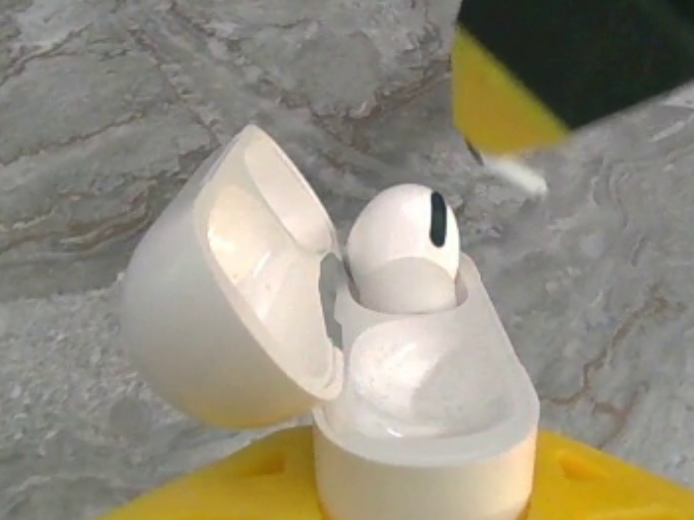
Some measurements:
Which object lies further away from the lens, the white charging case at pixel column 420, row 507 or the white stem at pixel column 519, row 174?
=> It's the white stem.
Where along the depth axis is the spot at column 133, row 12, counting from the camera, in m? Roughly is fine.
=> The spot at column 133, row 12 sits about 0.35 metres away.
What's the length of the vector from the white charging case at pixel column 420, row 507 to the white stem at pixel column 519, row 174, in m? Roughly is fine.
=> Somewhere around 0.24 metres.
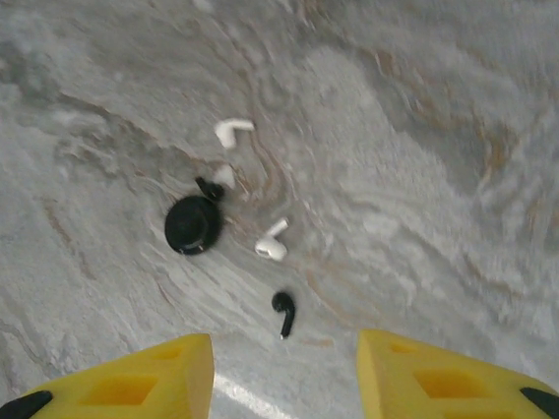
Where along the depth axis is the table at pixel column 457, row 116, counting from the camera, in m? Roughly is fine.
=> The table at pixel column 457, row 116 sits about 0.25 metres away.
What's the length of the vector from the black round case at pixel column 193, row 224 to the black earbud at pixel column 285, row 307, in m? Roughly is fine.
=> Somewhere around 0.10 metres.
